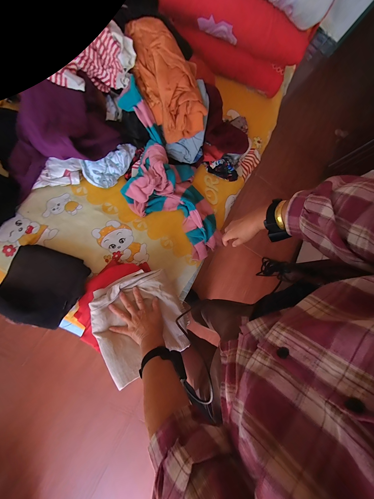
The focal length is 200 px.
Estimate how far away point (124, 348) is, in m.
0.509
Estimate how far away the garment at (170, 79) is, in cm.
63.2
